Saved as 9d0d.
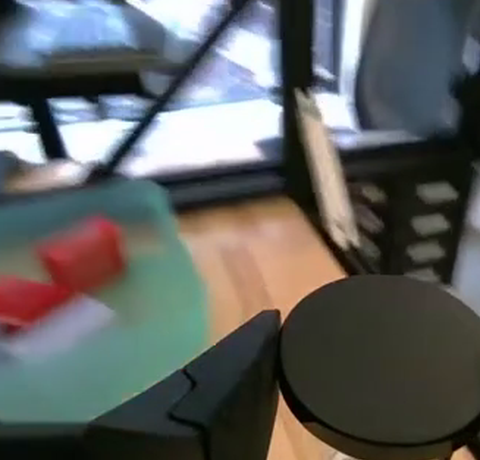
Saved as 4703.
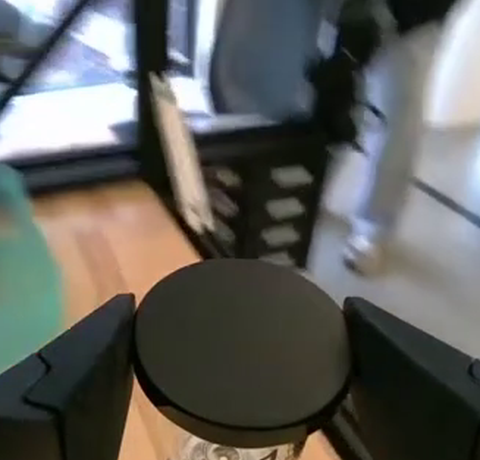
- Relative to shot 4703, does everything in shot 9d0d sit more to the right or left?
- right
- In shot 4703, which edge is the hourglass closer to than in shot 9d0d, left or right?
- left
